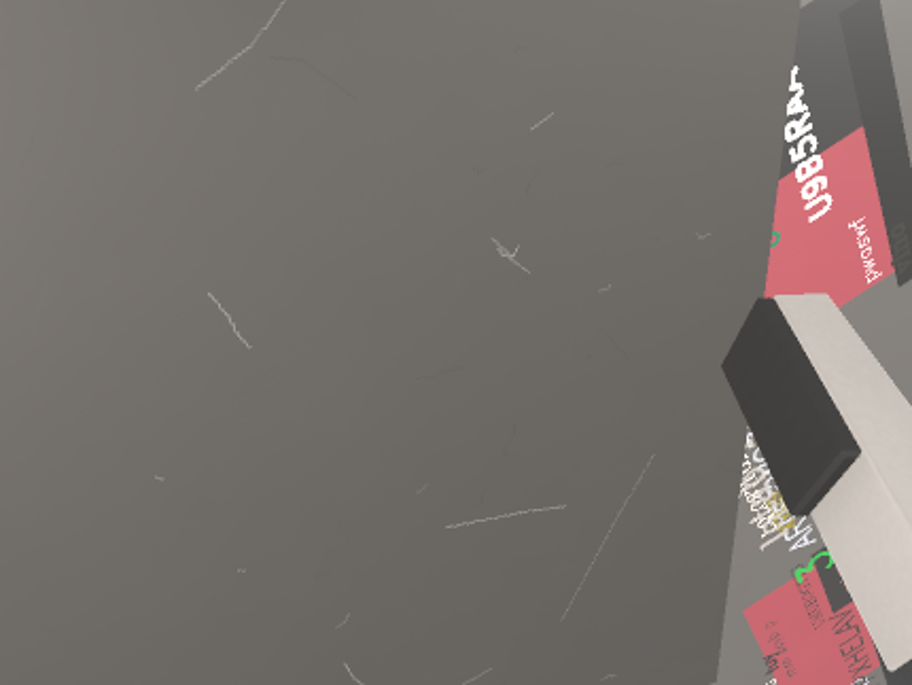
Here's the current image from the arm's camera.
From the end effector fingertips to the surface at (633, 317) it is 21cm.
